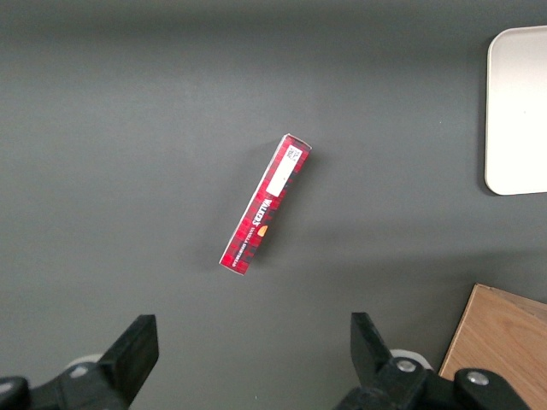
**hey which is further back, the surface at 129,19 or the surface at 223,383**
The surface at 223,383.

**Where along the depth axis is the surface at 275,391, counting from the camera?**
60.7 centimeters.

**How far is the surface at 492,334 from me, looking through this camera?**
50.9 centimeters.

**Tell me the distance from the viewpoint to the surface at 79,101.**
52.3 centimeters.

**Is the separation between the surface at 194,219 and the camera under 90 centimeters? Yes or no?**
Yes.

